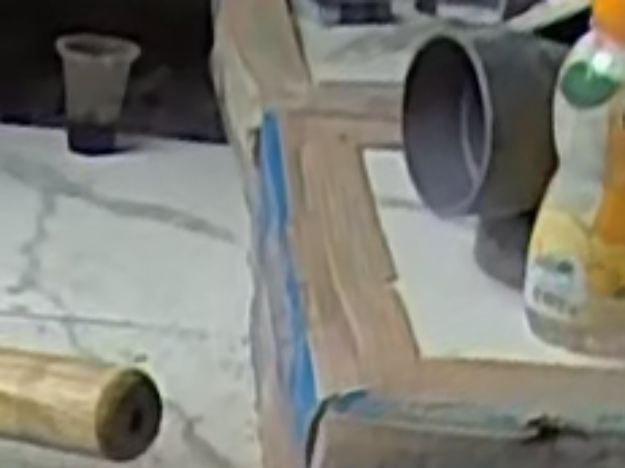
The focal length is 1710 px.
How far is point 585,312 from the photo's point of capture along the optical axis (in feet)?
2.74

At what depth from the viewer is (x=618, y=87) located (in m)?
0.79

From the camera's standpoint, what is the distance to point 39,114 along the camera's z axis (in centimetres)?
162.3

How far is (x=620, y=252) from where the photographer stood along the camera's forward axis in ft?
2.72

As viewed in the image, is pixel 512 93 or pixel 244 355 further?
pixel 244 355

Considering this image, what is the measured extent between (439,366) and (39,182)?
0.70 metres

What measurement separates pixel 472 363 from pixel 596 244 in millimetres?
80

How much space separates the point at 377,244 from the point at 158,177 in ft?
1.73

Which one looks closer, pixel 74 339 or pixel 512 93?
pixel 512 93

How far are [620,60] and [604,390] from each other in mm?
151

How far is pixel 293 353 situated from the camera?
84.5 cm

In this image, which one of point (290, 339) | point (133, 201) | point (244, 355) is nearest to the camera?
point (290, 339)

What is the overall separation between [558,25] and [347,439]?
2.083 feet

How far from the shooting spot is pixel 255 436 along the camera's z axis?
41.41 inches

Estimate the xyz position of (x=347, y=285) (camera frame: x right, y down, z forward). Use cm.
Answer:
(1.8, 2.6, 88.3)

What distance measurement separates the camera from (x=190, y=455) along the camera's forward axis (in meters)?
1.01

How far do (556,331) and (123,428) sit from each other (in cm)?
30.3

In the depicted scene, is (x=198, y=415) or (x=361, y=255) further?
(x=198, y=415)

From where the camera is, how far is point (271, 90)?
47.43 inches

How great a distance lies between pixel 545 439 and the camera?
2.553 ft

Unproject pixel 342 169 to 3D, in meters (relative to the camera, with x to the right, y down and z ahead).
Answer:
(0.018, -0.040, 1.055)

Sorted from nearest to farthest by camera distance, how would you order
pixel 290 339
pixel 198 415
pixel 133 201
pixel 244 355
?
pixel 290 339, pixel 198 415, pixel 244 355, pixel 133 201

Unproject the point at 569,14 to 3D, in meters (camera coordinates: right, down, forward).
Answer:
(0.196, -0.168, 1.334)
